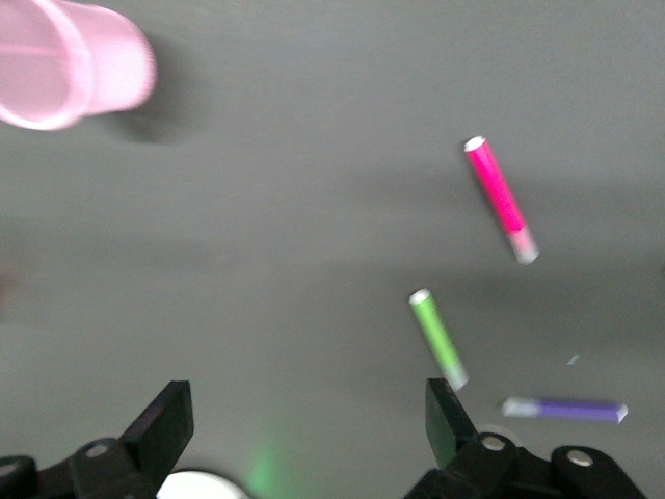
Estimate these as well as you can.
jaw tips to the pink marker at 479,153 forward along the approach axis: 196 millimetres.
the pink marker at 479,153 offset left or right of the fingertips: 135 millimetres right.
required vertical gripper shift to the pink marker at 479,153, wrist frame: 133 millimetres up.
